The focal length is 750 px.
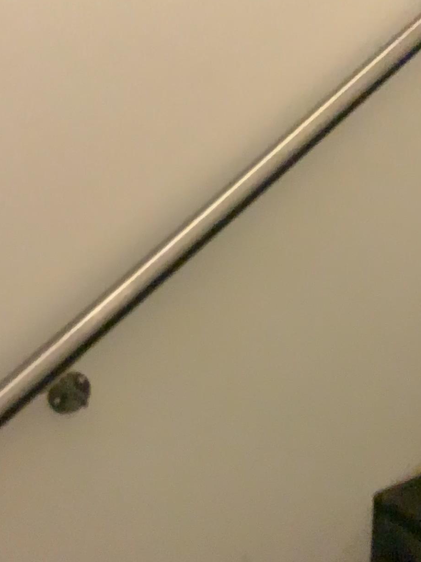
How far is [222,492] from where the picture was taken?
4.03 feet

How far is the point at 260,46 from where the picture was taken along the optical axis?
1080mm

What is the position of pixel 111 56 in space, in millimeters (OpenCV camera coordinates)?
(-123, -279, 957)

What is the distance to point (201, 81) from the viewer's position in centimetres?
104

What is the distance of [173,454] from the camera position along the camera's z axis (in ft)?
3.77

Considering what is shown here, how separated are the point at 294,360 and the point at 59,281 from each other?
45 cm

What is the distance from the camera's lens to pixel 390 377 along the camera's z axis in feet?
4.63

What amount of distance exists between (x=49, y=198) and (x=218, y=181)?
257 millimetres

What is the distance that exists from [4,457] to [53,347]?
0.18m

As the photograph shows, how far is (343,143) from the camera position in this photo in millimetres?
1201

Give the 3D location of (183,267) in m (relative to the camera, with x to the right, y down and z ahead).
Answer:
(-0.04, -0.02, 1.08)

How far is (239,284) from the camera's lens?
45.1 inches

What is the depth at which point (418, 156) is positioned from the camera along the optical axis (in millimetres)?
1325

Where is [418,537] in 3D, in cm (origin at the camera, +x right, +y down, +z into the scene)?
(39, 48, 137)

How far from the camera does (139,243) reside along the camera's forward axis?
1036 mm

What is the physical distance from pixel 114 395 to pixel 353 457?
56 centimetres

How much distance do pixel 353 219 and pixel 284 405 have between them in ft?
1.11
